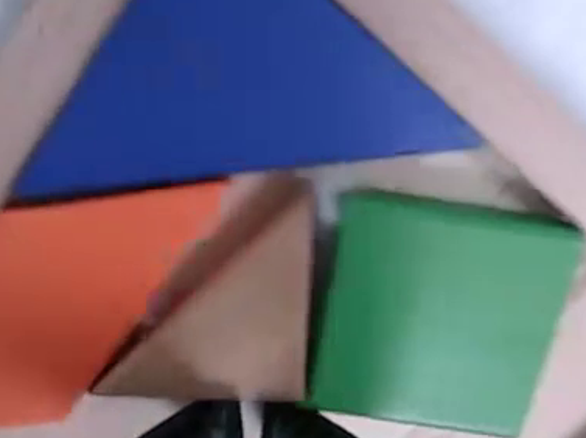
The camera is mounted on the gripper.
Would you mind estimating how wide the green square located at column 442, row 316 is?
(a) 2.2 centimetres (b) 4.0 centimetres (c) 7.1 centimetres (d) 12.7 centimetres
b
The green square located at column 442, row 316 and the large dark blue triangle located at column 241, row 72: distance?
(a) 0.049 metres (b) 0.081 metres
a
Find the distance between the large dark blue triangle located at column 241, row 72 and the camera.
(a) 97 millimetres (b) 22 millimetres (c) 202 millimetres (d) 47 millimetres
a
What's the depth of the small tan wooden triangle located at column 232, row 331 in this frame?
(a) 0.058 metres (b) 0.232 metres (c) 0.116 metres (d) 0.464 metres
c
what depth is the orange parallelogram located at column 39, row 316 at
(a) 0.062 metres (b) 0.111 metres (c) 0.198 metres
b
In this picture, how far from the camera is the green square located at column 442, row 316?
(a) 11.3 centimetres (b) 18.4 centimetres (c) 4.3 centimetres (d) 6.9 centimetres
a
